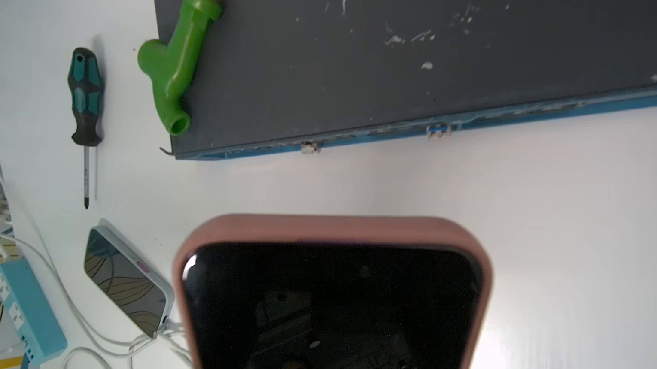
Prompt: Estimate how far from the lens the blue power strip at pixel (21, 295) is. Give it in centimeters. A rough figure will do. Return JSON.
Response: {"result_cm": 45}

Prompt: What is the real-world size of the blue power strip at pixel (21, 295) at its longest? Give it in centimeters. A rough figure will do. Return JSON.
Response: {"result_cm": 16}

